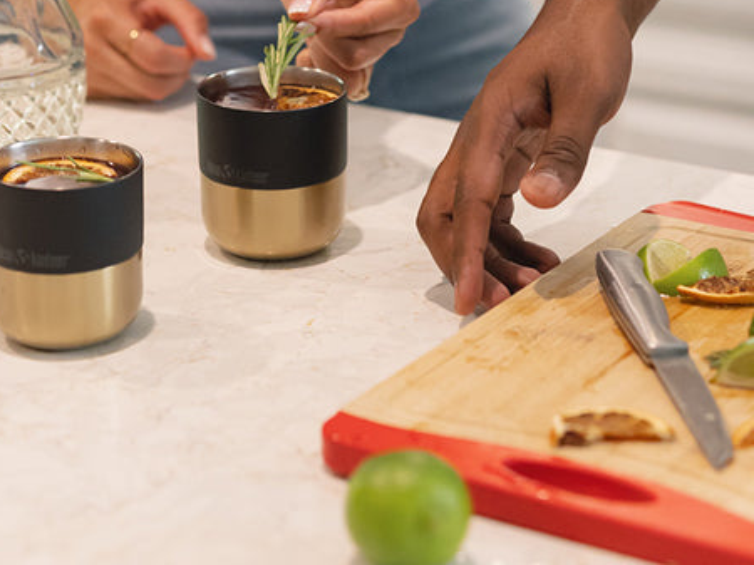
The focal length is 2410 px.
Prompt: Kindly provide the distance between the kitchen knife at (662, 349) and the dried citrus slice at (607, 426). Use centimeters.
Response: 7.4 cm.

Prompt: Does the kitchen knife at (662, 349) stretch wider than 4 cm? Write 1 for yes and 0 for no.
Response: 0

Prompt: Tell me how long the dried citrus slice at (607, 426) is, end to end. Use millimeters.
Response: 55 mm.

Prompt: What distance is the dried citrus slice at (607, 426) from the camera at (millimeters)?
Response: 1113 mm.

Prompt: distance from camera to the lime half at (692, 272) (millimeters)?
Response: 1256 mm.

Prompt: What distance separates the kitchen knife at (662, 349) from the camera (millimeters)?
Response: 1172 mm.

